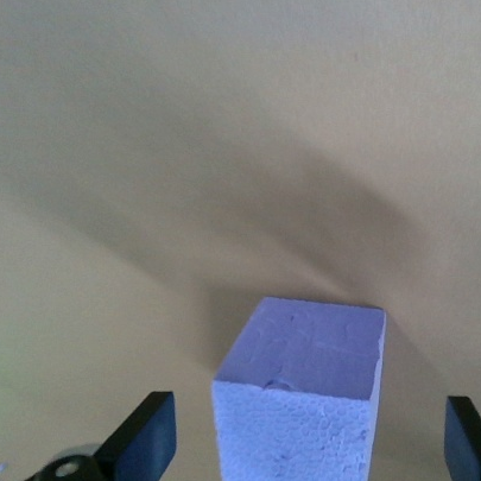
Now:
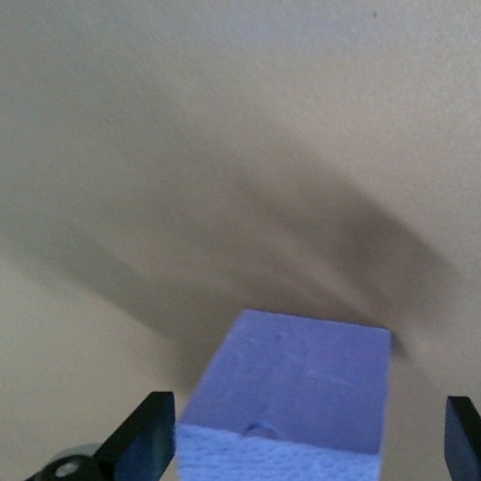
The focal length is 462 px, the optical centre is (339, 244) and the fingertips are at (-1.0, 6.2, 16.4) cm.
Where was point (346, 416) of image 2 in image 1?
[345, 374]
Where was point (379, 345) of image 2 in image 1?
[375, 322]
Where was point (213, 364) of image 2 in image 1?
[239, 338]
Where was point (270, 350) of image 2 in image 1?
[285, 328]
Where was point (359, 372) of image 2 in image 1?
[357, 342]
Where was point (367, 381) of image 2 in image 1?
[363, 349]
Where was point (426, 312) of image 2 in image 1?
[420, 294]
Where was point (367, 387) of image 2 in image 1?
[363, 353]
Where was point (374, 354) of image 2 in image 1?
[371, 329]
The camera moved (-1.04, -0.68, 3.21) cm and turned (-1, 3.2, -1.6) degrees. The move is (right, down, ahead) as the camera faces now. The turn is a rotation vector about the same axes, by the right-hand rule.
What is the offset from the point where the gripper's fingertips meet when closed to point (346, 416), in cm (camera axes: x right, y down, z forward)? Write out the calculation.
Same point in image 1: (345, 374)
Lens distortion: small
With the camera's turn undone = (345, 374) rotated by (1, -3.2, 1.6) degrees = (316, 365)
Parallax in y = 365 - 416 = -51 px
Pixels from centre = 365 - 244 = 121 px
Depth = (focal length * move down - pixels from centre * move ahead) / parallax = (462 * (-0.68) - 121 * 3.21) / (-51) = (-314.16 - 388.41) / (-51) = -702.57 / (-51) = 13.8 cm
Right of the camera = (x - centre x) * depth / focal length = (346 - 339) * 13.8 / 462 = 0.2 cm
Down from the camera = (y - centre y) * depth / focal length = (416 - 244) * 13.8 / 462 = 5.1 cm
From the fingertips = (right, down, depth) - fingertips = (0.2, 5.1, 13.8) - (-1.0, 6.2, 16.4) = (1.2, -1.1, -2.6) cm
Between the fingers? maybe
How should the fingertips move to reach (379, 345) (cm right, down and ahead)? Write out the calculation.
Same point in image 1: (375, 322)
Lens distortion: small
With the camera's turn undone = (375, 322) rotated by (1, -3.2, 1.6) degrees = (347, 314)
Parallax in x = 347 - 379 = -32 px
Pixels from centre = 347 - 339 = 8 px
Depth = (focal length * move right - pixels from centre * move ahead) / parallax = (462 * (-1.04) - 8 * 3.21) / (-32) = (-480.48 - 25.68) / (-32) = -506.16 / (-32) = 15.8 cm
Right of the camera = (x - centre x) * depth / focal length = (379 - 339) * 15.8 / 462 = 1.4 cm
Down from the camera = (y - centre y) * depth / focal length = (345 - 244) * 15.8 / 462 = 3.5 cm
From the fingertips = (right, down, depth) - fingertips = (1.4, 3.5, 15.8) - (-1.0, 6.2, 16.4) = (2.4, -2.7, -0.6) cm
Between the fingers? no
